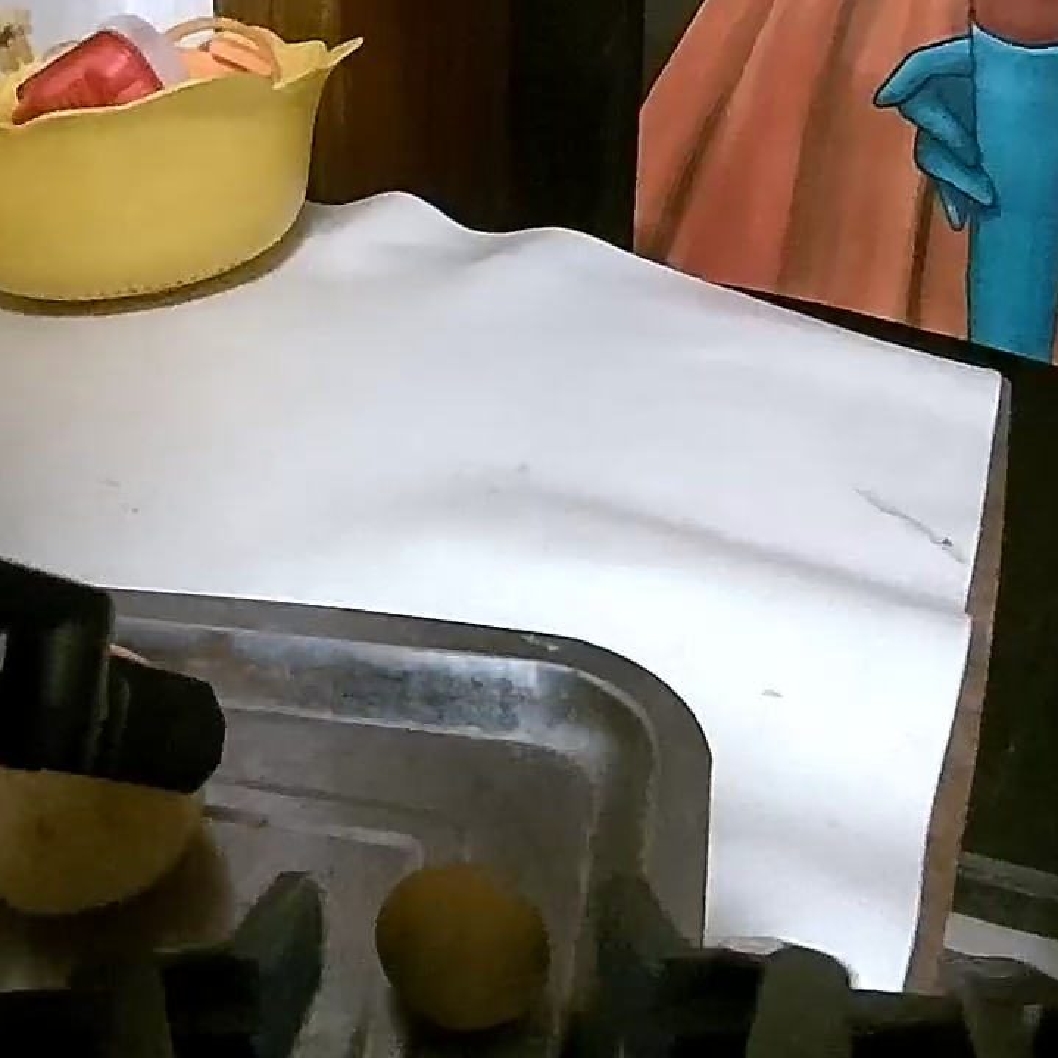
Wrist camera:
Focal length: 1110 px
If this image were mirrored top-to-bottom, would the small yellow fruit @ x=464, y=943 then be to the right or left of the streaked fruit @ x=74, y=830? Format: JSON
=> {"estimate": "right"}
With zero at the image's left edge, would a horizontal ruler reading at the streaked fruit @ x=74, y=830 exceed one at the small yellow fruit @ x=464, y=943? Format: JSON
=> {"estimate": "no"}
